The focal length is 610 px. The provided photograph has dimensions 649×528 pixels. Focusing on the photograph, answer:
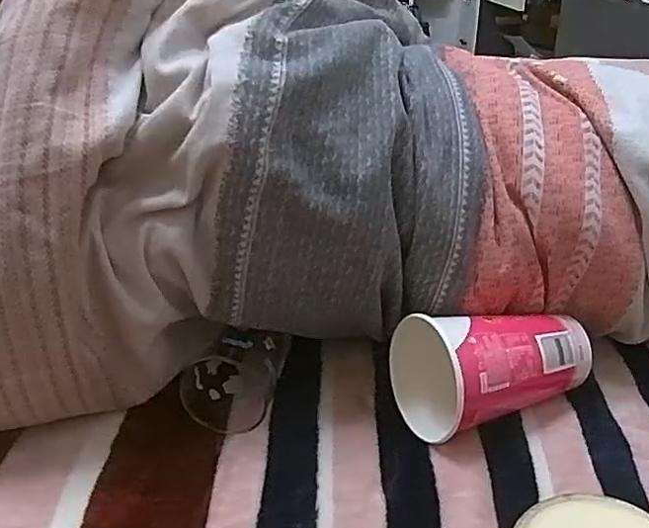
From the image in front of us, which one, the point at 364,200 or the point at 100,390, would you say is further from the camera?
the point at 100,390

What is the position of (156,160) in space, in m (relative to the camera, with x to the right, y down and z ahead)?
(-0.096, -0.062, 0.338)

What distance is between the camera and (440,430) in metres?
0.37

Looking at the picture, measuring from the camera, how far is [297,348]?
1.566 ft

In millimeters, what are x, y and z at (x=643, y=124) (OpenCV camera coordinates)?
(221, -112, 386)

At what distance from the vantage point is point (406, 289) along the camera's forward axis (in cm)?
40.3

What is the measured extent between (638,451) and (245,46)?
0.36m

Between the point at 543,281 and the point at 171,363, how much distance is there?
265mm

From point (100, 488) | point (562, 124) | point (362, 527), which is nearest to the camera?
point (362, 527)

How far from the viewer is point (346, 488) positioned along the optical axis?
341 mm

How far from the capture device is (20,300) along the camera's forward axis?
315 mm

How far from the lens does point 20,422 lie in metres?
0.36

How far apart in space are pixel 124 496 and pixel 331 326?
0.17m

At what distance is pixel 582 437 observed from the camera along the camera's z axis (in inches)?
14.69

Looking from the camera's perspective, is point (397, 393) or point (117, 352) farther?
point (397, 393)

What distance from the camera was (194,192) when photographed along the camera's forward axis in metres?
0.34

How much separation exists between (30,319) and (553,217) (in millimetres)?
329

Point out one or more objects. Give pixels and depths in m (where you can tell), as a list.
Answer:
- rolled duvet [310, 189]: 0.344 m
- clear glass [227, 388]
- pink paper cup [484, 371]: 0.347 m
